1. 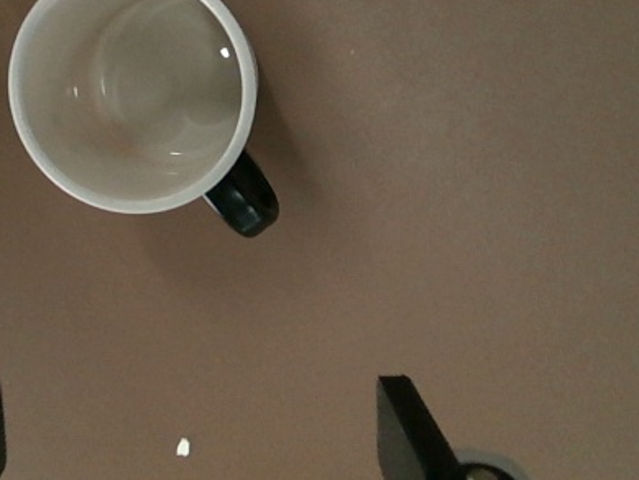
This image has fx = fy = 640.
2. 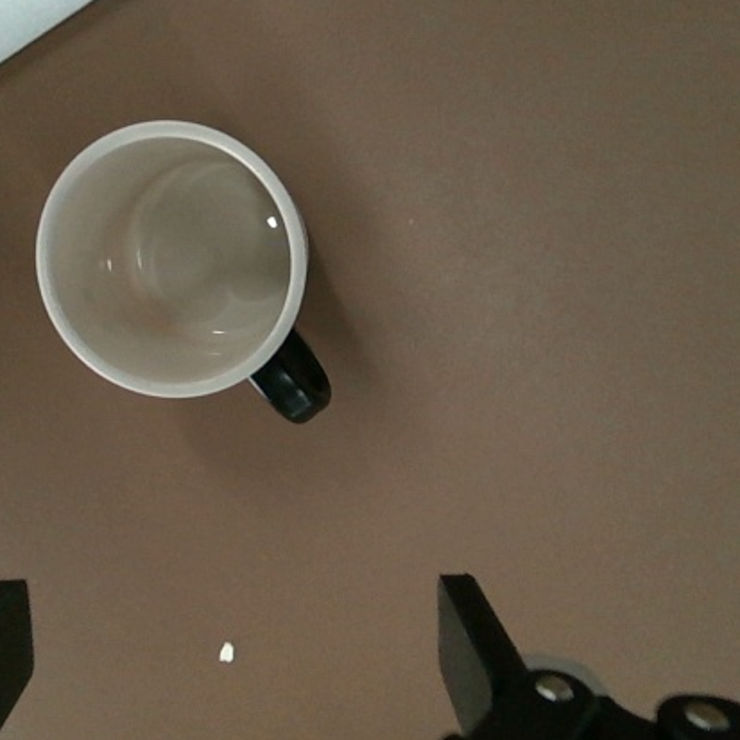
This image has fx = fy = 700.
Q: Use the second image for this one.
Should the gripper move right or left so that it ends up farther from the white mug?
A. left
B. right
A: B
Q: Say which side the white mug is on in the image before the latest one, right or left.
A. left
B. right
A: A
